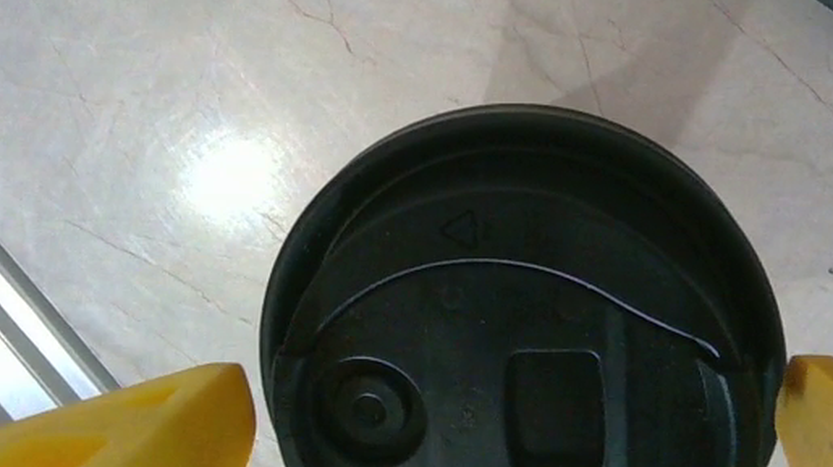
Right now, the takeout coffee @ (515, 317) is 1.4 cm from the gripper tips.
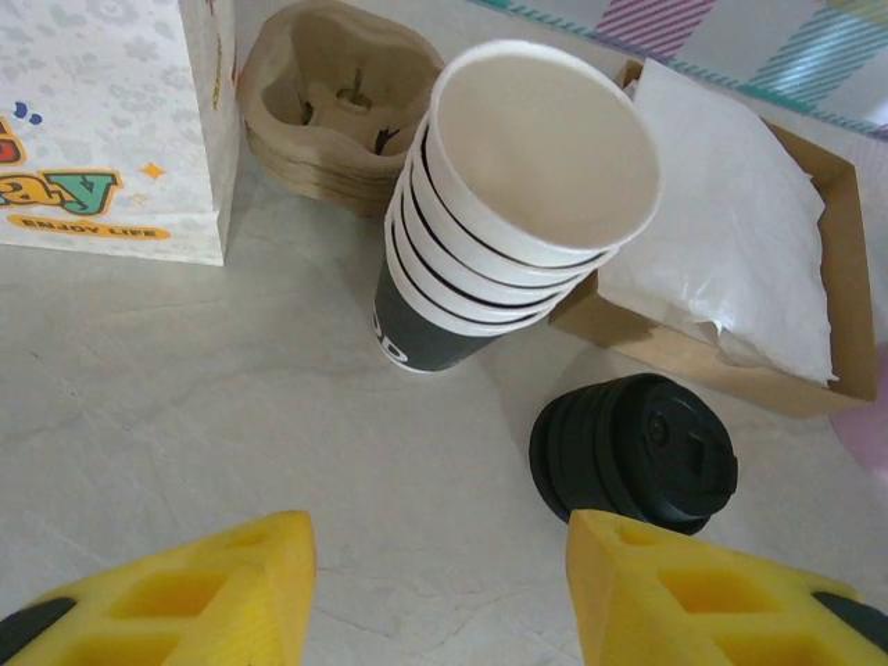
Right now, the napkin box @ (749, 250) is 37.4 cm from the gripper tips.
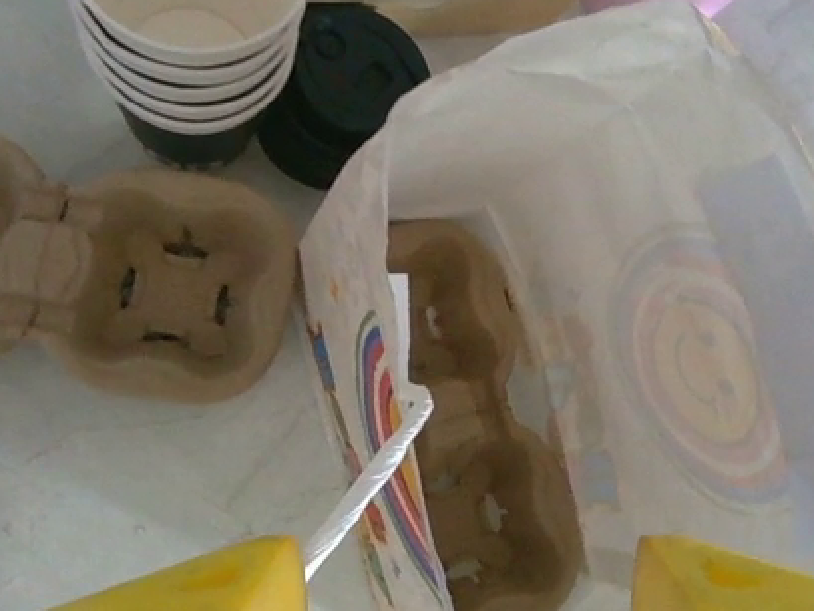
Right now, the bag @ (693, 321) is 22.5 cm from the gripper tips.
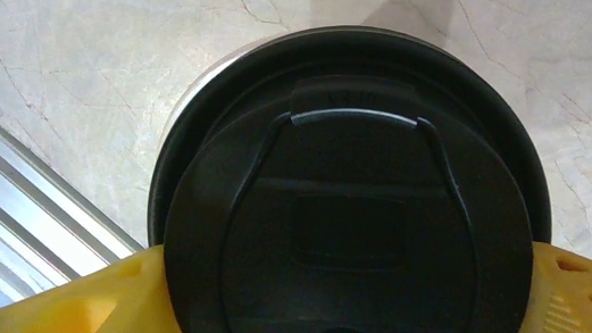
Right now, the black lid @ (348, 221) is 1.9 cm from the gripper tips.
